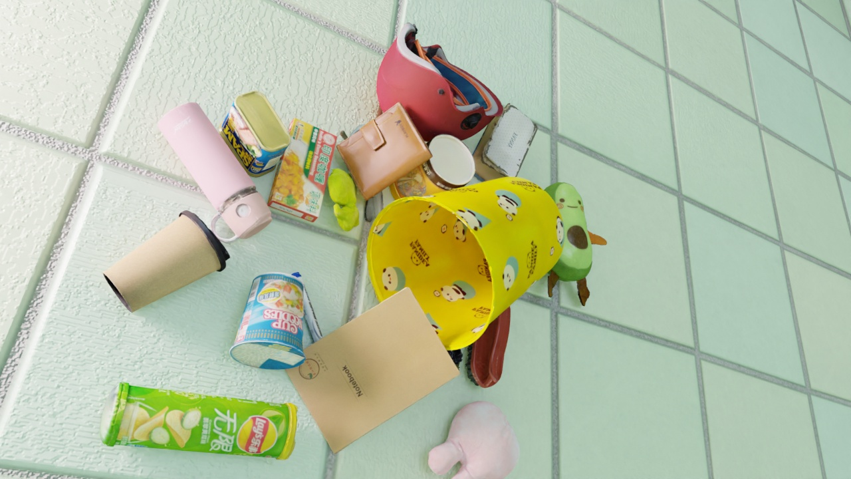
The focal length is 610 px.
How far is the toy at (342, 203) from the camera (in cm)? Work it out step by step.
Edges: (335, 168), (351, 229)
Real size parallel to the image plane ≈ 10.1 cm
Apparent size = √((351 - 335)² + (229 - 168)²) = 63 px
Distance = focal length × real size / apparent size = 610 × 10.1 / 63 = 97.8 cm
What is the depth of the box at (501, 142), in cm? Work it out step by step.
Edges: (516, 107), (483, 180)
Real size parallel to the image plane ≈ 15.6 cm
Apparent size = √((516 - 483)² + (180 - 107)²) = 80 px
Distance = focal length × real size / apparent size = 610 × 15.6 / 80 = 119.0 cm
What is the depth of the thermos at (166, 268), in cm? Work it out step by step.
Edges: (122, 303), (213, 233)
Real size parallel to the image plane ≈ 14.7 cm
Apparent size = √((213 - 122)² + (303 - 233)²) = 115 px
Distance = focal length × real size / apparent size = 610 × 14.7 / 115 = 78.0 cm
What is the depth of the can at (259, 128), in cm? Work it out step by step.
Edges: (234, 100), (278, 164)
Real size parallel to the image plane ≈ 11.6 cm
Apparent size = √((278 - 234)² + (164 - 100)²) = 78 px
Distance = focal length × real size / apparent size = 610 × 11.6 / 78 = 90.7 cm
